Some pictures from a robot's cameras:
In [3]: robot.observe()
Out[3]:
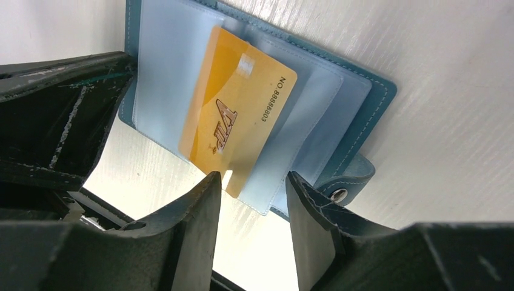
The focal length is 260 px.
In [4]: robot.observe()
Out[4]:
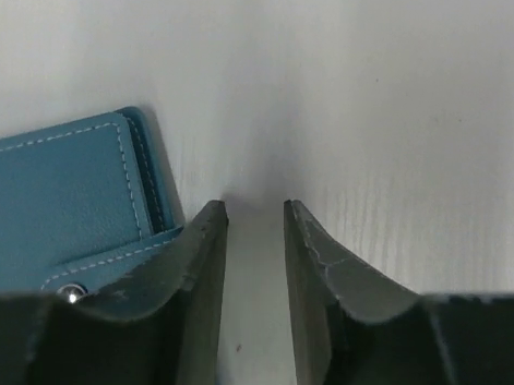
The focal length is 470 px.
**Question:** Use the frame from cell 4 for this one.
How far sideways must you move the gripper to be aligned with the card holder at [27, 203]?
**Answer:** left by 68 mm

